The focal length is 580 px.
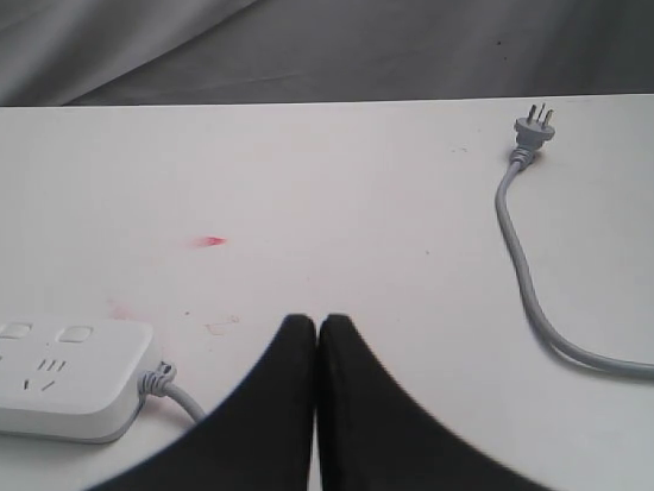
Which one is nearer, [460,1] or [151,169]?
[151,169]

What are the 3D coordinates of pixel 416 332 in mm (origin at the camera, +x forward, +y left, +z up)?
(371, -56, -54)

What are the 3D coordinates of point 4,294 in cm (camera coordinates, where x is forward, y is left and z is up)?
(43.7, 24.1, -3.6)

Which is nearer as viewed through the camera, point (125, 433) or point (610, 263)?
point (125, 433)

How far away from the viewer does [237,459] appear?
66 millimetres

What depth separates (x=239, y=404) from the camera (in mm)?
81

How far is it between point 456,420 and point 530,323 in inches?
3.49

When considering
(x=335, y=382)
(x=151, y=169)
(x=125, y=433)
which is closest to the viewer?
(x=335, y=382)

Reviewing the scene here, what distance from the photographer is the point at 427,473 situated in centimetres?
6.4

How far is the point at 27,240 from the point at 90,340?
0.200 meters

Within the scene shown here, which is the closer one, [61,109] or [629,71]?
[61,109]

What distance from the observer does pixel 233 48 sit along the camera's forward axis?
1.218 m

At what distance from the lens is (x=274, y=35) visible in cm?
119.2

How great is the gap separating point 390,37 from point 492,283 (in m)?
0.897

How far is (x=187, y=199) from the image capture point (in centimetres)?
52.9

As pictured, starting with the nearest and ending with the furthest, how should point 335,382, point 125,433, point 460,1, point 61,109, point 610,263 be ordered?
point 335,382, point 125,433, point 610,263, point 61,109, point 460,1

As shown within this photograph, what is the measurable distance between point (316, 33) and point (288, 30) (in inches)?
2.32

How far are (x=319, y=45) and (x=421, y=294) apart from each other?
3.021 feet

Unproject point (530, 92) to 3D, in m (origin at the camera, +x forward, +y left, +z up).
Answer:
(1.206, -0.416, 0.314)

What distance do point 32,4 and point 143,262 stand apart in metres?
1.021

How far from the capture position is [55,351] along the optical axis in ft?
1.113

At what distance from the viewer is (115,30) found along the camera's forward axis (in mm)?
1214

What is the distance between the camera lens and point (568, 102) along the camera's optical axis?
2.042ft
